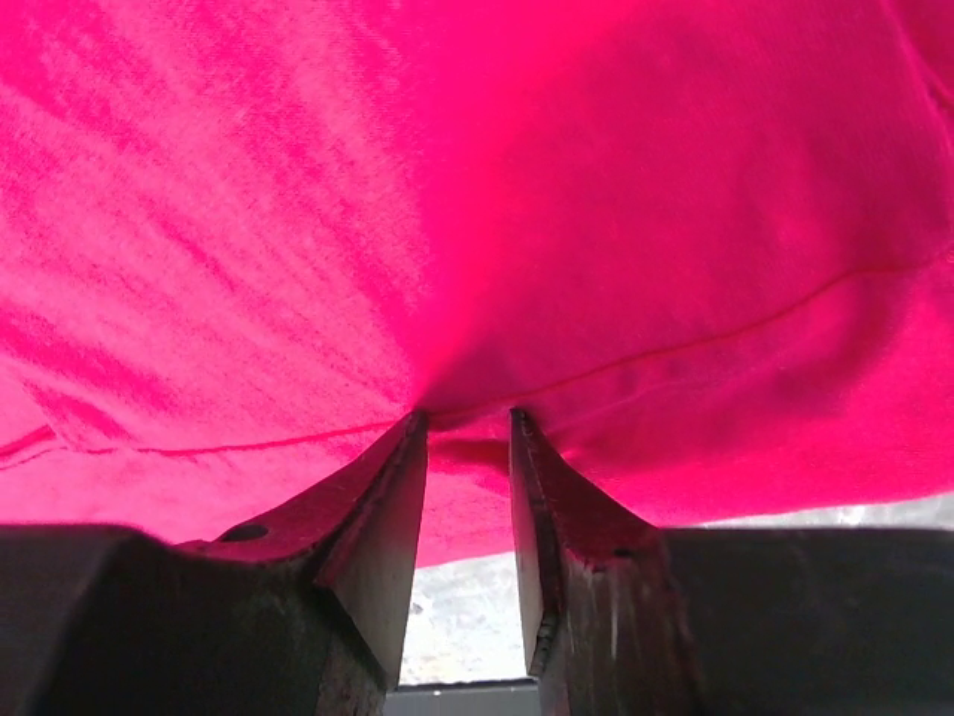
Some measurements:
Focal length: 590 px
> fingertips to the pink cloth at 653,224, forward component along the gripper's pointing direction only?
0.7 centimeters
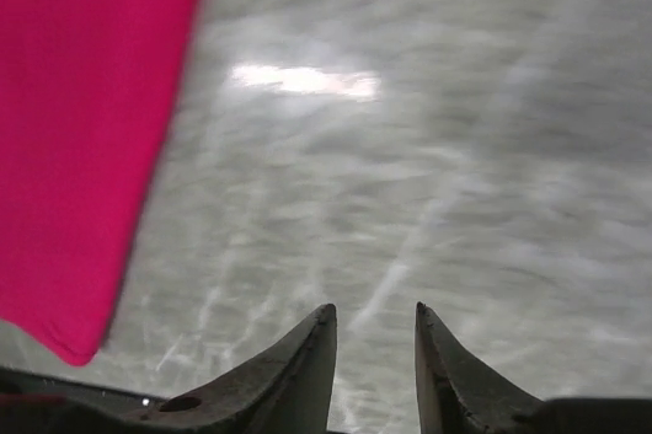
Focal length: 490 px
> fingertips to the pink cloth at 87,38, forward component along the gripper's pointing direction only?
11.3 centimeters
